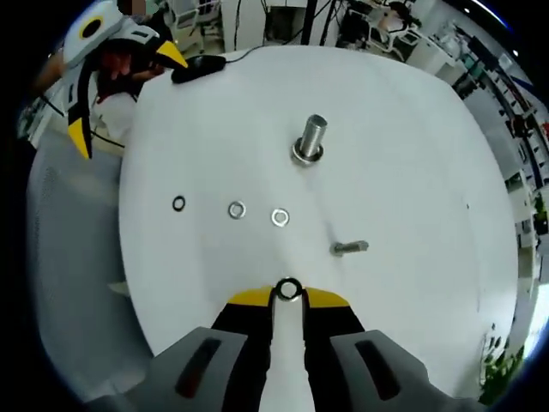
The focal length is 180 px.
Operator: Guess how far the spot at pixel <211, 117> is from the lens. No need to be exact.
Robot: The estimated depth of the spot at pixel <211, 117> from the camera is 22 cm.
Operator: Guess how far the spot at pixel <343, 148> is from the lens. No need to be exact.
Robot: The estimated depth of the spot at pixel <343, 148> from the camera is 22 cm.
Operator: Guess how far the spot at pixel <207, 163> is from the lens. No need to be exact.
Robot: The estimated depth of the spot at pixel <207, 163> from the camera is 20 cm.
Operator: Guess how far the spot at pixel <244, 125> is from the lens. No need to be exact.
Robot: The estimated depth of the spot at pixel <244, 125> from the camera is 22 cm.
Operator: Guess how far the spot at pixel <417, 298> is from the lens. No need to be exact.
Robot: The estimated depth of the spot at pixel <417, 298> from the camera is 18 cm.
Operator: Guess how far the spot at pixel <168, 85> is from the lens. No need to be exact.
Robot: The estimated depth of the spot at pixel <168, 85> from the camera is 25 cm.
